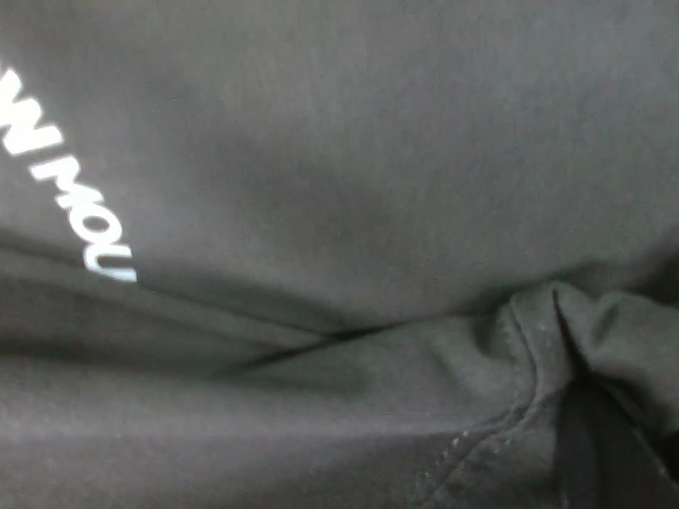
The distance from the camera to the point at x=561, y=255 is 11.7 centimetres.
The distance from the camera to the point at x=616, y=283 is 11.7 centimetres.
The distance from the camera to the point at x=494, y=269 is 12.0 centimetres.
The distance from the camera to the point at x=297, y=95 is 10.8 centimetres.
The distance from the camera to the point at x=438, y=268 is 12.1 centimetres.
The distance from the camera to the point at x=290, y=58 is 10.6 centimetres.
